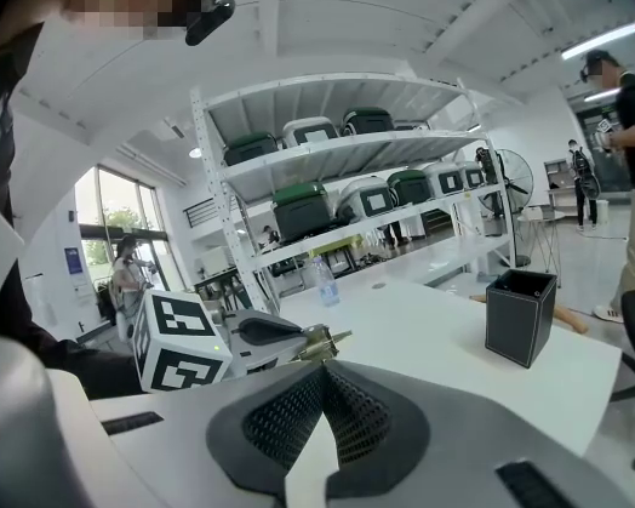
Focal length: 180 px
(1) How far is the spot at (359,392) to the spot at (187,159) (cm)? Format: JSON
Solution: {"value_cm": 720.4}
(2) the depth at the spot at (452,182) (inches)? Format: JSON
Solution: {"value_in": 42.4}
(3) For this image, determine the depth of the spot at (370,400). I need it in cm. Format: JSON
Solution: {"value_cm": 5.9}
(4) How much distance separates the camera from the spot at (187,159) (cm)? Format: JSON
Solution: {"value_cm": 496.7}
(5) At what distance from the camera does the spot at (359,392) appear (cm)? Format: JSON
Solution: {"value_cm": 6.5}
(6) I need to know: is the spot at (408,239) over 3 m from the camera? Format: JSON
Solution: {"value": true}
